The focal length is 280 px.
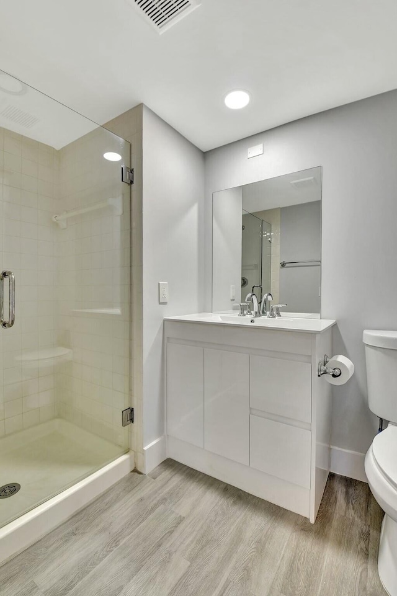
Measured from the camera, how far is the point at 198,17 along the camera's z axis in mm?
1127

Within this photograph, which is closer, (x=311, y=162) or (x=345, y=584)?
(x=345, y=584)

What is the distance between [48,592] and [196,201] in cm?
221

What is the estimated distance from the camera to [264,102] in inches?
63.9

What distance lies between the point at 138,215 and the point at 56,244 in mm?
484

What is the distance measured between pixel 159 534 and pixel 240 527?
375 mm

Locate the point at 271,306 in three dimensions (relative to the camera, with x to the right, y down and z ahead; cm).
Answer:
(51, 6, 193)

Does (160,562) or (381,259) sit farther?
(381,259)

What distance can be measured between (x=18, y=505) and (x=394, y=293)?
2114 mm

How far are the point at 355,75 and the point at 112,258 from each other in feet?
5.30

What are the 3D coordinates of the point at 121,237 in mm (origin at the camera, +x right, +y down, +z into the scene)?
(-469, -369, 1708)

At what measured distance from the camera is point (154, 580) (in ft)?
3.47

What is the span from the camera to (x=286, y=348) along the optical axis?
4.46 ft

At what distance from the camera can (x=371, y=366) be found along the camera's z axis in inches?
56.8

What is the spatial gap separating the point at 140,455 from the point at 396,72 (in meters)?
2.50

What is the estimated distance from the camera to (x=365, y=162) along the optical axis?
1.60 metres

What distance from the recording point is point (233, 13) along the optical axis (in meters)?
1.12

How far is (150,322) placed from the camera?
1.72 m

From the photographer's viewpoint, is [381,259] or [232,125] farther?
[232,125]

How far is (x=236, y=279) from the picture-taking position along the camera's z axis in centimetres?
212

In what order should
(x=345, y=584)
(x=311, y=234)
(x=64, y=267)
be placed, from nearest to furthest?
(x=345, y=584) → (x=64, y=267) → (x=311, y=234)

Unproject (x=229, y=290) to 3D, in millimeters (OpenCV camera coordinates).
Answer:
(239, -58, 2166)

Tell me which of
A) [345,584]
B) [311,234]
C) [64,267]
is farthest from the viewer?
[311,234]
